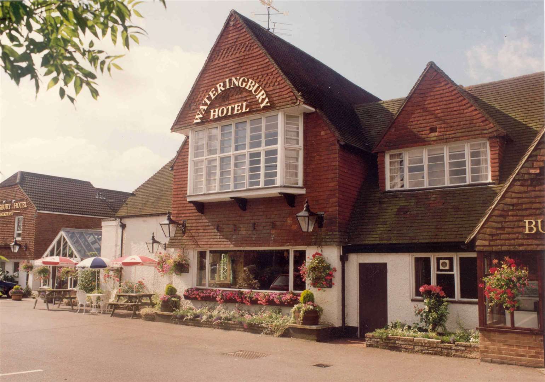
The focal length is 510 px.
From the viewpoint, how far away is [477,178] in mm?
14648

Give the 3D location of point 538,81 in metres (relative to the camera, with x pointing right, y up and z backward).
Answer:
(8.67, 3.58, -16.69)

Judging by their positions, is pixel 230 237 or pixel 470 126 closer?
pixel 470 126

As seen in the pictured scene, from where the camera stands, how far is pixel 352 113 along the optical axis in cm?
1933

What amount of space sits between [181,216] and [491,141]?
426 inches

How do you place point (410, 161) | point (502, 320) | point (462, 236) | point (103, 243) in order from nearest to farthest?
point (502, 320) < point (462, 236) < point (410, 161) < point (103, 243)

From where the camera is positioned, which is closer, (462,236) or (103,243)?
(462,236)

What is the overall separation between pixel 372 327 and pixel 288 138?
6.28 metres

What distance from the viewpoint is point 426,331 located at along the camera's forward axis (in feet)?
42.9

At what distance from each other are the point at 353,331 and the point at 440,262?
3272 mm

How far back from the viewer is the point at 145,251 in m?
22.6

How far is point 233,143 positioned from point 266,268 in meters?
4.38

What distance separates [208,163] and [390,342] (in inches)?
350

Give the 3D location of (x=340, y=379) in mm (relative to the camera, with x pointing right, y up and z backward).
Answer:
(1226, -3415, -9242)

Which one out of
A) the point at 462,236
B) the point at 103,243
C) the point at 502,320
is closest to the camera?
the point at 502,320

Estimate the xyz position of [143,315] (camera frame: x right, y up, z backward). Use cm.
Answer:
(-470, -453, -1862)

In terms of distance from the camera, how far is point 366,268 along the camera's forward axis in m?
14.9

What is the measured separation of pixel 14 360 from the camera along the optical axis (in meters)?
10.6

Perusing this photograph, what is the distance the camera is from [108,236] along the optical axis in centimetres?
2480

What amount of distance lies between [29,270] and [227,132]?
2056cm

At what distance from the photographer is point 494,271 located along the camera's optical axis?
1079cm

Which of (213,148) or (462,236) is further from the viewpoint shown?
(213,148)

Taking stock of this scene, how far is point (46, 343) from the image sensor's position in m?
12.9
